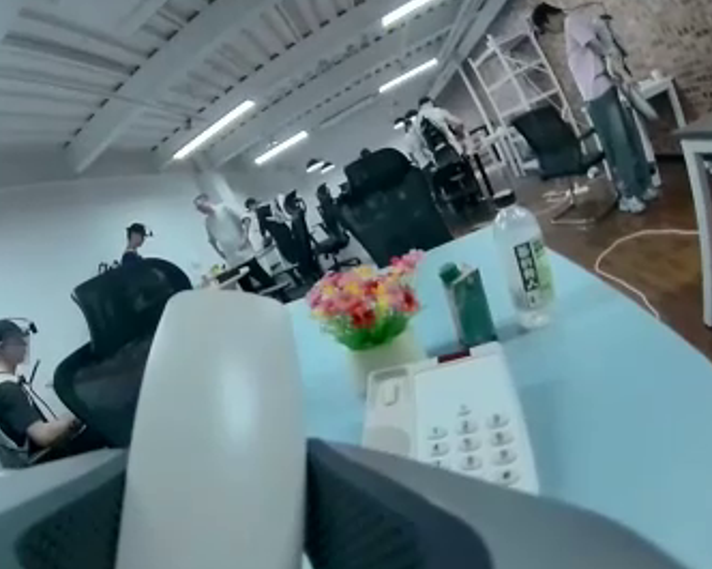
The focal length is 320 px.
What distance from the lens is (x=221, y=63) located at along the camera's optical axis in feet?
9.655

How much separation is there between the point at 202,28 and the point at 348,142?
3011 millimetres

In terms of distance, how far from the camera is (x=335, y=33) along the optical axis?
337.1 centimetres

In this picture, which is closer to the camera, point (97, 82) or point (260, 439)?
point (260, 439)

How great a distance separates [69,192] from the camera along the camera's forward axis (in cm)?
236.6

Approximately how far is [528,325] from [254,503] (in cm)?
51.5

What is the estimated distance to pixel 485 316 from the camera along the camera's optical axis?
1.604 ft

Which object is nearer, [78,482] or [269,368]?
[78,482]

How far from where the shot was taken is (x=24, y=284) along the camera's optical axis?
174.5cm

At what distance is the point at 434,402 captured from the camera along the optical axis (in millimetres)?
352

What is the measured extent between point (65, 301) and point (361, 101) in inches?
187.29

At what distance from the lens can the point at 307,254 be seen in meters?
2.393

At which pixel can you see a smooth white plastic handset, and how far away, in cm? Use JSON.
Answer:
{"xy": [215, 419], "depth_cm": 8.0}

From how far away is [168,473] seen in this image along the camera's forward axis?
0.067m

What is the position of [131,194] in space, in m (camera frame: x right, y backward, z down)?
(-2.590, -3.141, -1.124)

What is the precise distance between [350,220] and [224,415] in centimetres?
149.4

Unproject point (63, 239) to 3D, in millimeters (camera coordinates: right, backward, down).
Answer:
(-2696, -2192, -447)
